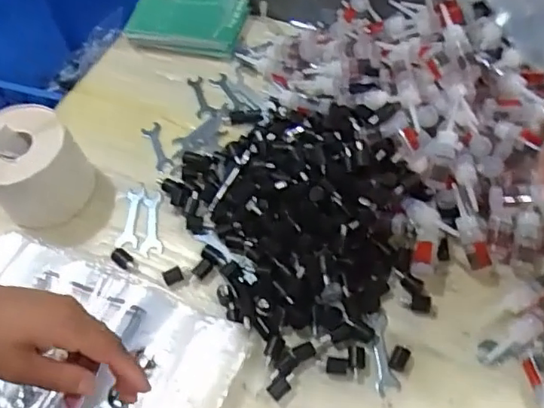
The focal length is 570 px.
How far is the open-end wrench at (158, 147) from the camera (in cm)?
82.8
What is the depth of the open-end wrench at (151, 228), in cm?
75.2
